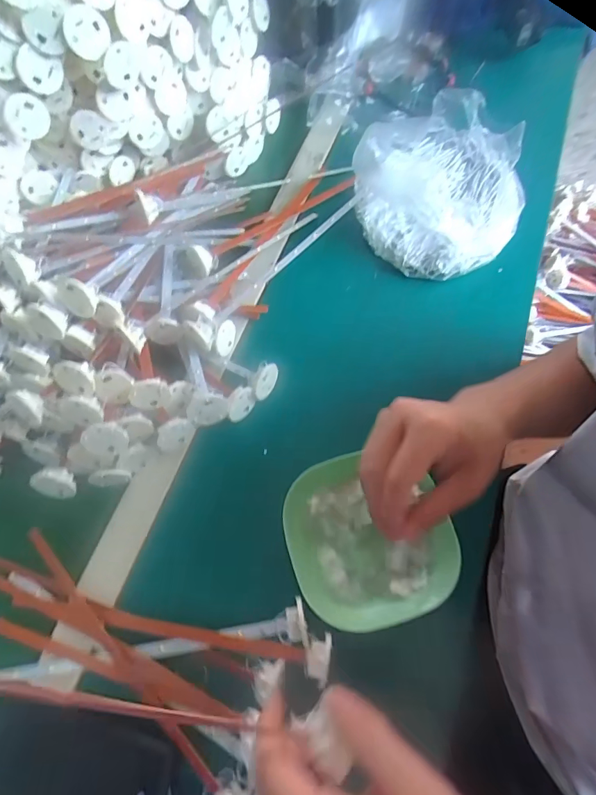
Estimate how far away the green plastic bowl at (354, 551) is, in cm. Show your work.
Endpoints: (360, 451), (360, 633)
Actual size ~ 16.5 cm
Size in pixels = 633 - 451 = 182 px
Focal length ~ 440 px
Distance from the camera = focal length * actual size / size in pixels = 440 * 16.5 / 182 = 39.9 cm
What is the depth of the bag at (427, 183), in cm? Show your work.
Endpoints: (445, 87), (445, 281)
Actual size ~ 22.4 cm
Size in pixels = 281 - 87 = 194 px
Distance from the camera = focal length * actual size / size in pixels = 440 * 22.4 / 194 = 50.8 cm
